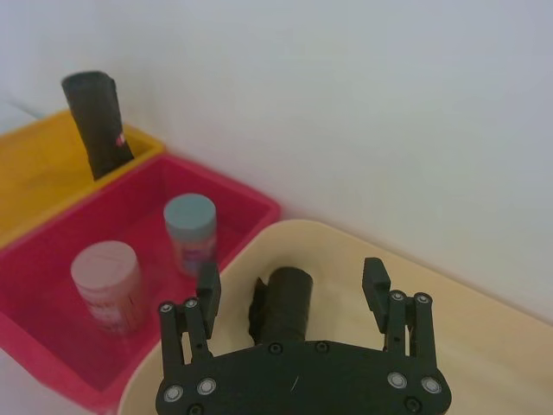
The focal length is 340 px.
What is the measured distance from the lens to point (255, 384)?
104 mm

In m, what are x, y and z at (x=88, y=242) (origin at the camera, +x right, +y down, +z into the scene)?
(-0.204, 0.038, 0.362)

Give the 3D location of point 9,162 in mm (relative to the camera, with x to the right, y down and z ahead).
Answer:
(-342, -57, 428)

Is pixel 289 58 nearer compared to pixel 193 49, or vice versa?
pixel 289 58

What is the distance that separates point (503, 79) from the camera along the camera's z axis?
213mm

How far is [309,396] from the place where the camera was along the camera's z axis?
3.91 inches

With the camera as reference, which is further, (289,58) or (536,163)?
(289,58)

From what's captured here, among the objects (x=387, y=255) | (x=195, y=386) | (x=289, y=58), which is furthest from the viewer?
(x=387, y=255)

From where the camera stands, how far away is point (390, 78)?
25.3 cm

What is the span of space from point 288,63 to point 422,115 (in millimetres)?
123

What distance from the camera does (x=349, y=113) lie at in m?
0.290

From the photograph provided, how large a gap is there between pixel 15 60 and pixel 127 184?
0.359 meters

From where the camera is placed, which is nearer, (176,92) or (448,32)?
(448,32)

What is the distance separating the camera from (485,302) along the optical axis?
0.958 feet

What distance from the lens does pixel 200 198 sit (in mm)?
339

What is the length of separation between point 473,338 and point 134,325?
1.034ft

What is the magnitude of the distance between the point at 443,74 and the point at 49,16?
0.473 metres

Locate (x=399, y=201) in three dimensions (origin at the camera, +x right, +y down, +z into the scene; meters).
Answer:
(0.110, -0.006, 0.308)

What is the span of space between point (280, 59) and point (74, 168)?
1.155 ft

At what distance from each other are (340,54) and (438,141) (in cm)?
10.2

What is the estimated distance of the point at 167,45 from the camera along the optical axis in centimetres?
35.1

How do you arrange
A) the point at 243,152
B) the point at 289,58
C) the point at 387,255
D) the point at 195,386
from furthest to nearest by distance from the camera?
the point at 243,152 → the point at 387,255 → the point at 289,58 → the point at 195,386

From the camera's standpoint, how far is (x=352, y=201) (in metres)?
0.340
